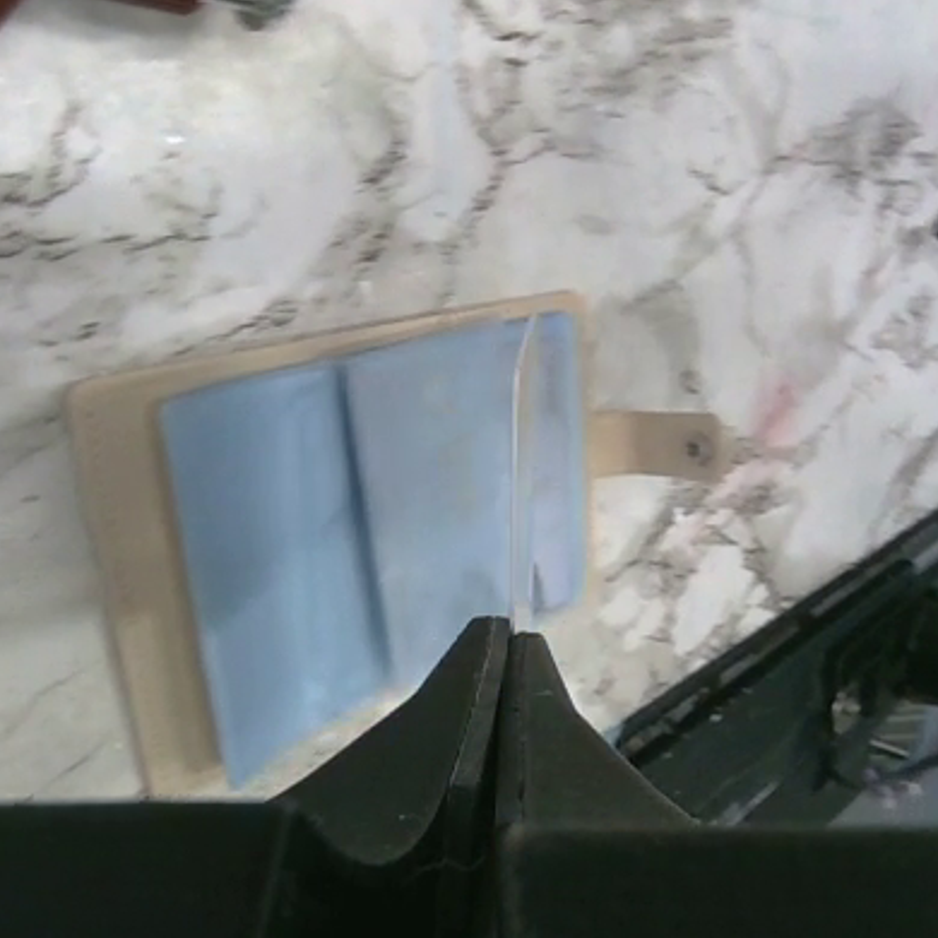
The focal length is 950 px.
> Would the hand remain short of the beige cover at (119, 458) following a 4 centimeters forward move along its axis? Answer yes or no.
yes
